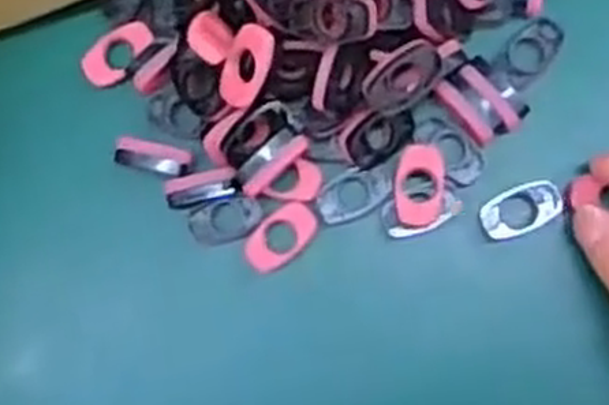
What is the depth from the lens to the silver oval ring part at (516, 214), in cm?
43.6
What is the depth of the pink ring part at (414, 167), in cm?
43.5
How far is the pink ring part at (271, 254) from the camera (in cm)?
44.6
